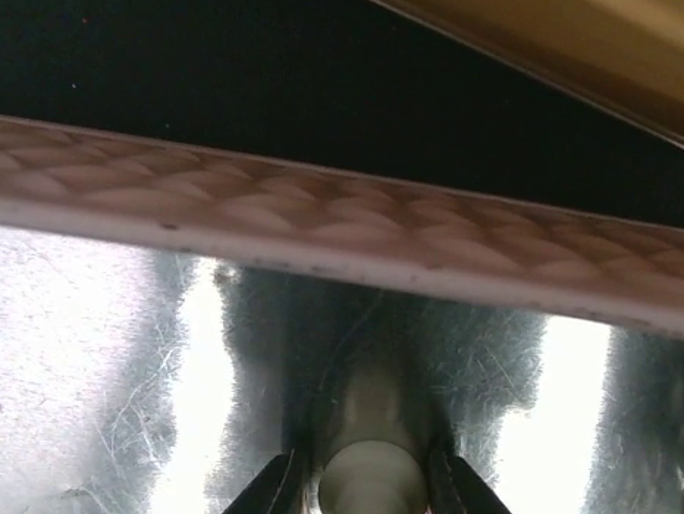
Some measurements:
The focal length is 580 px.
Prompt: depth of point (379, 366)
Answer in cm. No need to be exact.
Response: About 9 centimeters from the camera.

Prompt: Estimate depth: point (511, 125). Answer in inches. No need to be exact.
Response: About 3 inches.

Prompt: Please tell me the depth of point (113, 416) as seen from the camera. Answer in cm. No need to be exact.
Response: Its depth is about 10 centimeters.

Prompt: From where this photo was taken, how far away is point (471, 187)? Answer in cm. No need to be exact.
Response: Approximately 9 centimeters.

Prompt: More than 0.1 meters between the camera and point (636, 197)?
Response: no

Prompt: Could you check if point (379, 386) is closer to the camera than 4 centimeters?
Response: no

